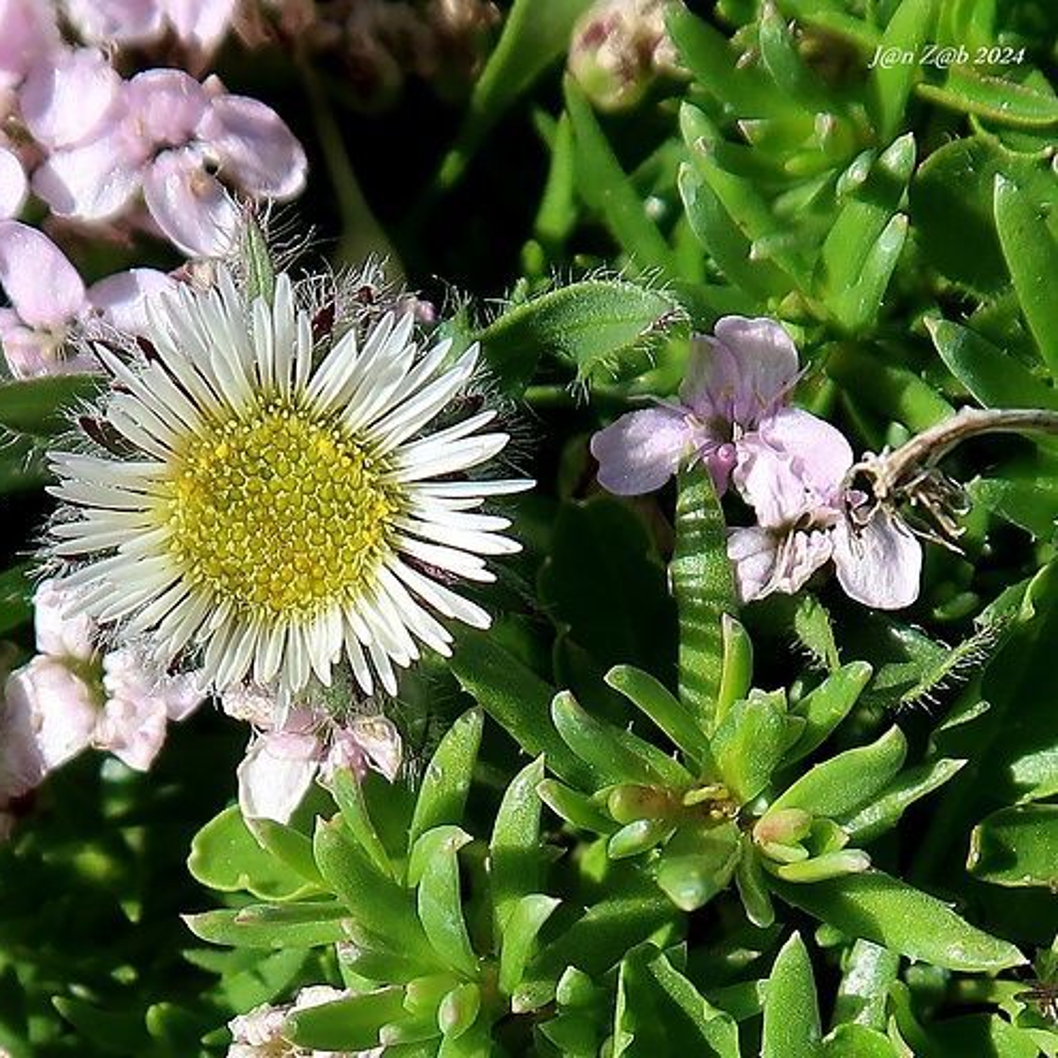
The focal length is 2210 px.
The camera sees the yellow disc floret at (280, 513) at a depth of 3.7 inches.
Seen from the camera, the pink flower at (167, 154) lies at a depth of 4.0 inches.
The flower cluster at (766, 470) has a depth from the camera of 3.9 inches.
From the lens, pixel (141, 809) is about 4.4 inches away.
